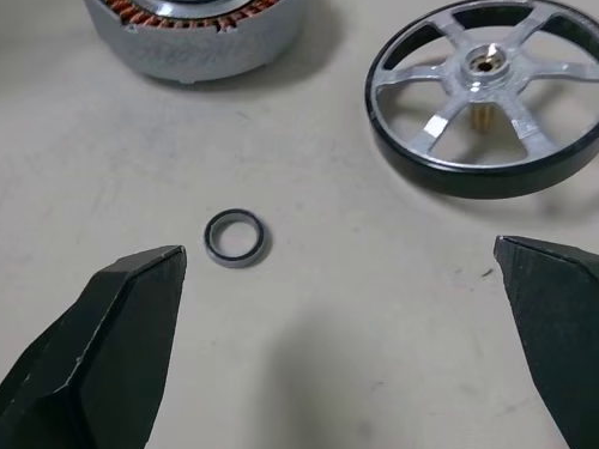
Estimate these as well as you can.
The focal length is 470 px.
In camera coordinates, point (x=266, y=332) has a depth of 0.141 meters.
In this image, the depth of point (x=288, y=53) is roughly 0.197 meters.
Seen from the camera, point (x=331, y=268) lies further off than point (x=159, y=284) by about 0.065 meters.
